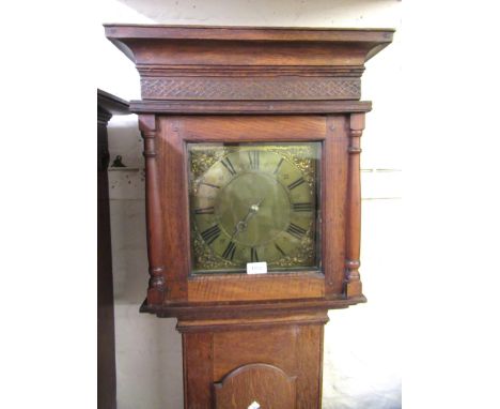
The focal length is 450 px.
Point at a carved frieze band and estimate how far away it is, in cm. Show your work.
Location: (250, 87)
Endpoints: (141, 85), (359, 89)
Span in the image = sqrt((359 - 141)^2 + (89 - 85)^2) = 218 px
Actual span ≈ 44.2 cm
Distance from the camera = focal length * actual span / span in the image = 450 * 44.2 / 218 = 91.2 cm
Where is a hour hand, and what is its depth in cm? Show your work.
Location: (247, 217)
Endpoints: (233, 237), (262, 199)
Span in the image = sqrt((262 - 233)^2 + (237 - 199)^2) = 48 px
Actual span ≈ 10.1 cm
Distance from the camera = focal length * actual span / span in the image = 450 * 10.1 / 48 = 94.7 cm
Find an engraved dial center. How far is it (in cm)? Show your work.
Location: (253, 208)
Endpoints: (218, 215), (288, 201)
Span in the image = sqrt((288 - 218)^2 + (215 - 201)^2) = 71 px
Actual span ≈ 15.3 cm
Distance from the camera = focal length * actual span / span in the image = 450 * 15.3 / 71 = 97.0 cm
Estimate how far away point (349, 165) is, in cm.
93.8
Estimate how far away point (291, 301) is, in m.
0.956
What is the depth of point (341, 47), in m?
0.894
